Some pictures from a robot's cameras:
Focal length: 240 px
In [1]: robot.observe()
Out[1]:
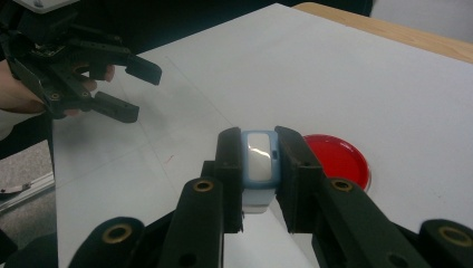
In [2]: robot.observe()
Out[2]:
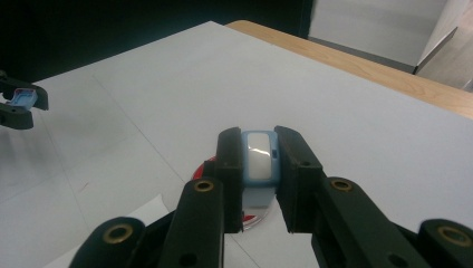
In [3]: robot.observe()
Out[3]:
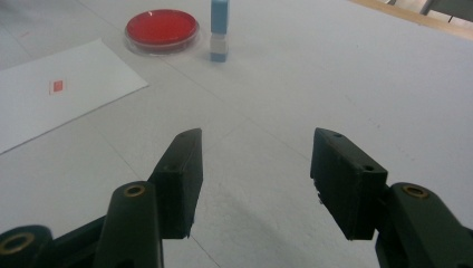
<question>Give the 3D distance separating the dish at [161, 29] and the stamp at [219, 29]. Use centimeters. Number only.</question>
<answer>7.8</answer>
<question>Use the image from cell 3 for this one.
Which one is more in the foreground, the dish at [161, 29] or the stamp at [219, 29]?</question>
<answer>stamp</answer>
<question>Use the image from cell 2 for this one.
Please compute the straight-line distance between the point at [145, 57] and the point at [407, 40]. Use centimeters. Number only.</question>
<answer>149.6</answer>
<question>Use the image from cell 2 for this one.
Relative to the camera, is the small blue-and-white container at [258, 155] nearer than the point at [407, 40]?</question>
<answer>Yes</answer>
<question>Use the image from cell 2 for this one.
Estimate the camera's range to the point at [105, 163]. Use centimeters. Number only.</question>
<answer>27.3</answer>
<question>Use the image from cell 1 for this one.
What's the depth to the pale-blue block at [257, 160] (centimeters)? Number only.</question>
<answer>8.9</answer>
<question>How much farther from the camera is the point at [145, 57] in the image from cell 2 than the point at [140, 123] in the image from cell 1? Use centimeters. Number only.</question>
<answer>13.9</answer>
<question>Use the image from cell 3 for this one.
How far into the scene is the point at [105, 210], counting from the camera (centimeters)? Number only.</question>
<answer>14.6</answer>
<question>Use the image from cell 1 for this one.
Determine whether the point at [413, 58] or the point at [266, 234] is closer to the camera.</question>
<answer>point at [266, 234]</answer>
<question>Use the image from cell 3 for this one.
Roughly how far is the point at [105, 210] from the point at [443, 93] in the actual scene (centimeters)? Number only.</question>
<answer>30.4</answer>
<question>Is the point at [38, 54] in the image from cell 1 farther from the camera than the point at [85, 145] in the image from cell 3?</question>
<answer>Yes</answer>
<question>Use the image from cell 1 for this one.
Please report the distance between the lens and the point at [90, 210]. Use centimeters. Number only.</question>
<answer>23.2</answer>
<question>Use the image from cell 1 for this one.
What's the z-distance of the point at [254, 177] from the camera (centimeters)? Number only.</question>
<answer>8.6</answer>
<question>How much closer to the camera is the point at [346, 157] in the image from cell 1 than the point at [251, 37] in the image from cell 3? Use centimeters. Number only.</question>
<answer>6.7</answer>
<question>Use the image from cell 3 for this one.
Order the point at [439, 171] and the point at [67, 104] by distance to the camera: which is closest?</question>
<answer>point at [439, 171]</answer>
